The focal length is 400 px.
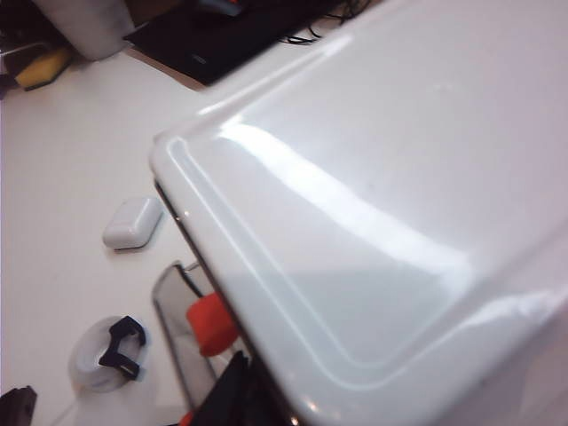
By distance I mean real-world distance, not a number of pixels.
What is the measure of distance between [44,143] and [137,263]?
37.2cm

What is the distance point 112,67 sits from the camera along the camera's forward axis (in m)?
0.763

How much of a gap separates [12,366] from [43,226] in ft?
0.570

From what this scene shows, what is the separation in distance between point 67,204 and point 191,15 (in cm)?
46.0

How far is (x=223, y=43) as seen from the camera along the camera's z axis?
23.60 inches

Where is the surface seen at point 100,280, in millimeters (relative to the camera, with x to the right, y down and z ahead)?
(-162, 60, 349)

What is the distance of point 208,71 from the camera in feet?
1.836

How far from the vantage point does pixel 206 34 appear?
650 millimetres

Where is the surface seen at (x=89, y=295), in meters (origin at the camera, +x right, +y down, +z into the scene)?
(-0.167, 0.071, 0.340)

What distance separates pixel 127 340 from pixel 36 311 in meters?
0.126

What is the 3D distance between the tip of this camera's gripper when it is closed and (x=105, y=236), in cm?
30.6

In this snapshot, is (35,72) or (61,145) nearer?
(61,145)

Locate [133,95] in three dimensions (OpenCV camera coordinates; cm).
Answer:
(-24.0, -18.0, 62.7)

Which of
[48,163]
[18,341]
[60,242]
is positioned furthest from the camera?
[48,163]

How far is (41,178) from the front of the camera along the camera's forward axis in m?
0.521

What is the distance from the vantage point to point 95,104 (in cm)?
64.9

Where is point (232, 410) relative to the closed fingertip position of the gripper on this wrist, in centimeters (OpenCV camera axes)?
(-0.2, 0.2, -1.6)

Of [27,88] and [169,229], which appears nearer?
[169,229]

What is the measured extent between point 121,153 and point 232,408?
0.481 metres

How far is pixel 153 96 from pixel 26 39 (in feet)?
1.699

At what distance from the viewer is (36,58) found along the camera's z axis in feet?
2.881

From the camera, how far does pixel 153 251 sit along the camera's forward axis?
354 mm

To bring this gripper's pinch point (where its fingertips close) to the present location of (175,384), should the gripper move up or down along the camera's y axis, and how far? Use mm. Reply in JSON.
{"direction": "down", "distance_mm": 72}

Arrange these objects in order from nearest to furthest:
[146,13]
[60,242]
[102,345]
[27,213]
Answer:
[102,345] → [60,242] → [27,213] → [146,13]

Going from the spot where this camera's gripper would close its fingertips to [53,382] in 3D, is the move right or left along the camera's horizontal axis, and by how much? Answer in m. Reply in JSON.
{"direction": "left", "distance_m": 0.159}

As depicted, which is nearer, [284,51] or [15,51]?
[284,51]

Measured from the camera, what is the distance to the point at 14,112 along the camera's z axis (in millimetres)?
752
